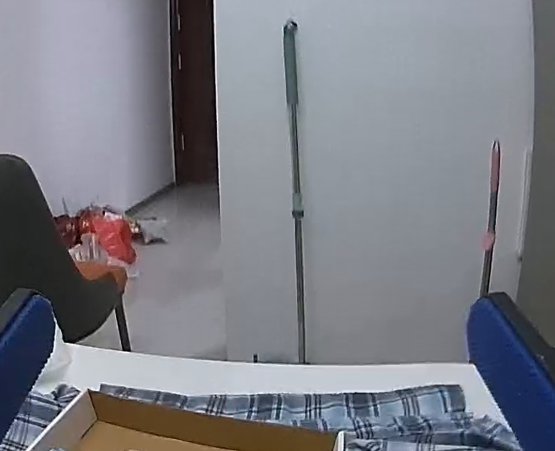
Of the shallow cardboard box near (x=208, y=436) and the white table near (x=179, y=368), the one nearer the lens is the shallow cardboard box.
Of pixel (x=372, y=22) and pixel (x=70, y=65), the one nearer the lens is pixel (x=372, y=22).
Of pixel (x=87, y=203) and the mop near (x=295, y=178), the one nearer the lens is the mop near (x=295, y=178).
